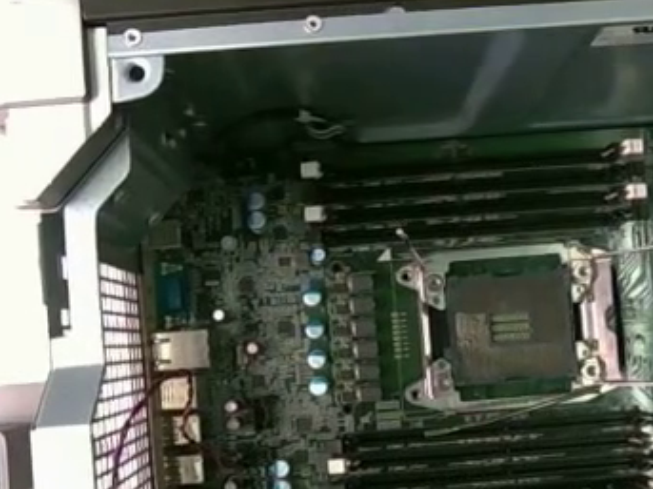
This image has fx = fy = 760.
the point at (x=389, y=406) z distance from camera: 34 cm
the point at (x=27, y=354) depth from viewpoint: 37 cm
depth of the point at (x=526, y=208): 35 cm
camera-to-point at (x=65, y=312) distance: 22 cm
